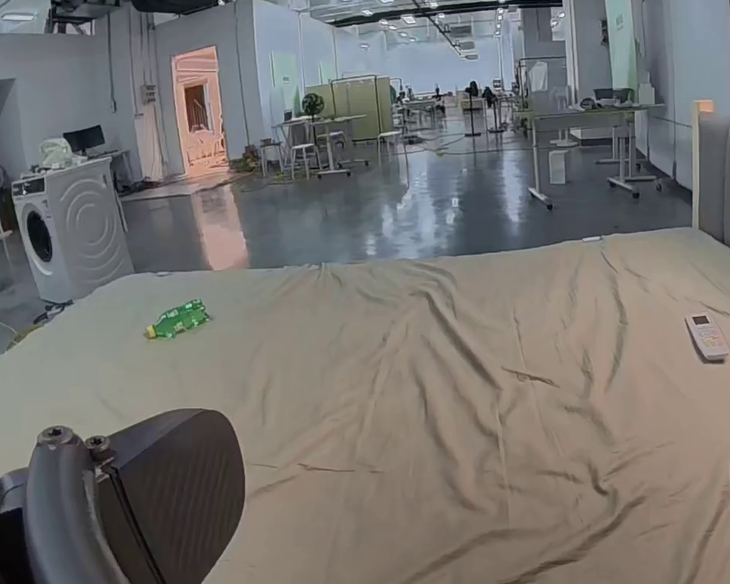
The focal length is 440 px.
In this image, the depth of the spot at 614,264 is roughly 0.95 m.
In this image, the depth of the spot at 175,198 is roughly 6.05 m.
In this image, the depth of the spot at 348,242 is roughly 3.22 m.
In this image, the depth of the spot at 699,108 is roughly 0.88 m.
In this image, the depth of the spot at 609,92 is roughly 3.01 m.
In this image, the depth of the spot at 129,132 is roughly 6.83 m.
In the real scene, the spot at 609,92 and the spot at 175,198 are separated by 5.74 m, point to point.
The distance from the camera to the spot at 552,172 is 3.57 m.
